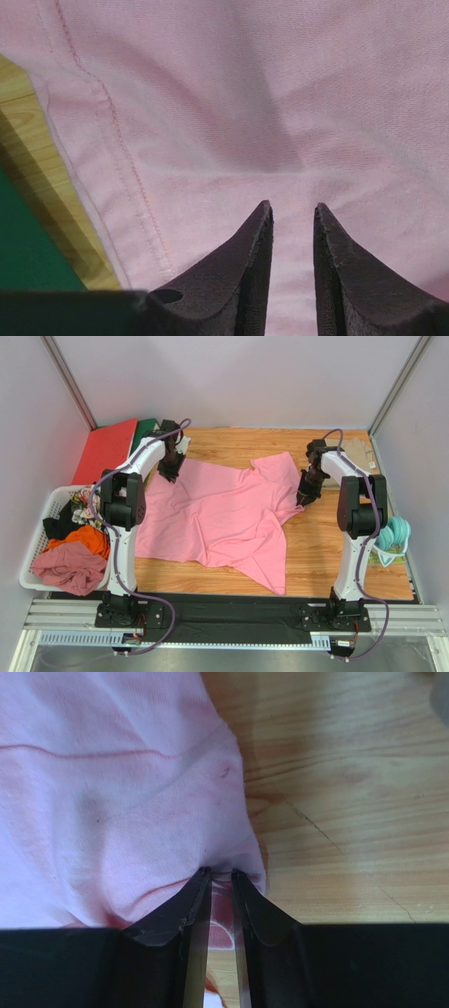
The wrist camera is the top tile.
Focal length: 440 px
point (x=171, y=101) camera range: 0.16 m
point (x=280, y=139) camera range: 0.16 m
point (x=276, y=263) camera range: 0.20 m
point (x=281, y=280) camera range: 0.21 m
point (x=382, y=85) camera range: 0.14 m
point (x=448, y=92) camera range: 0.14 m
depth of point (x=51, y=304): 0.04 m
